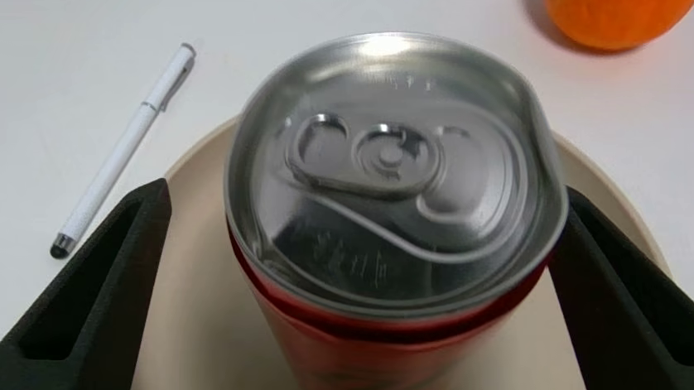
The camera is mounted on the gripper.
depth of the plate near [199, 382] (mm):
215
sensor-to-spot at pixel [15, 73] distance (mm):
315
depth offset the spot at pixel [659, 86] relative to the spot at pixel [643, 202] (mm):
43
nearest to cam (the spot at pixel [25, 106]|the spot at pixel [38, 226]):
spot at pixel [38, 226]
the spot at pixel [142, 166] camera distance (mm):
280
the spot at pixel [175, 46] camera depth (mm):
331
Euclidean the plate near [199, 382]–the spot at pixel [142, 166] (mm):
123
